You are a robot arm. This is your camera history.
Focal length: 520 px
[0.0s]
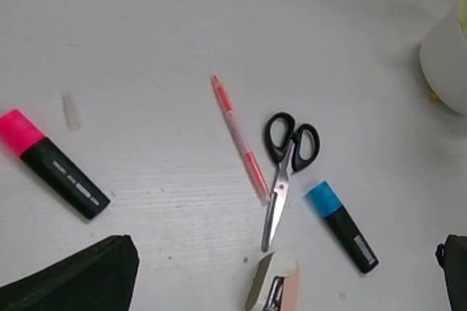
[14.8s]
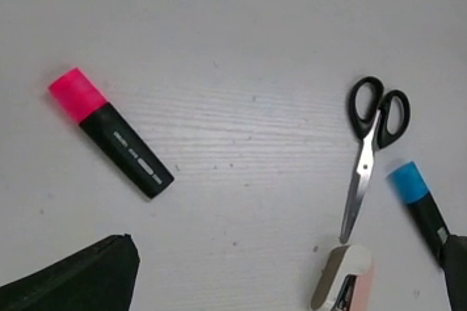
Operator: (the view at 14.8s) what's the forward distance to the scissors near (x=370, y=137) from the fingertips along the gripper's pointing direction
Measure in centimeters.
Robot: 25.0
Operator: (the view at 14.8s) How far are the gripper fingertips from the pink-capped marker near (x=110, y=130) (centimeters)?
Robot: 25.5
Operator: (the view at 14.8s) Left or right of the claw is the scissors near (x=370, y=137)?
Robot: right
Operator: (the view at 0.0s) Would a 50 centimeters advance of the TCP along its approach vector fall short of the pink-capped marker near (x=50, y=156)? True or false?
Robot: False
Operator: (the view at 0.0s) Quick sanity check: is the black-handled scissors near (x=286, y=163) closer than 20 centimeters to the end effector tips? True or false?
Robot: False
